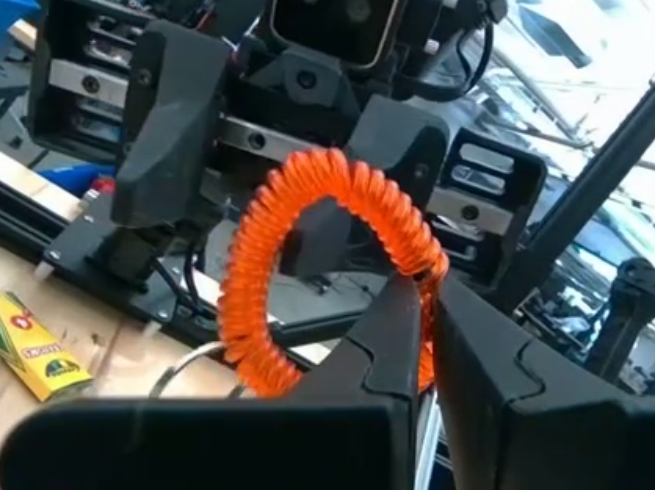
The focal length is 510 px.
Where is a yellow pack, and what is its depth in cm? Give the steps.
Position in the image: (52, 373)
Edge pixels: (3, 358), (40, 324)
Size in the image = √((40 − 3)² + (358 − 324)²) = 50 px
Physical size ≈ 3.4 cm
Distance = focal length × physical size ÷ size in the image = 510 × 3.4 ÷ 50 = 34.7 cm
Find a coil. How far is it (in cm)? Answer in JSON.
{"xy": [317, 176], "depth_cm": 9.7}
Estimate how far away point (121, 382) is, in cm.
40.2
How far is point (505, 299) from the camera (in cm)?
58.8
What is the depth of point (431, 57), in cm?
24.2
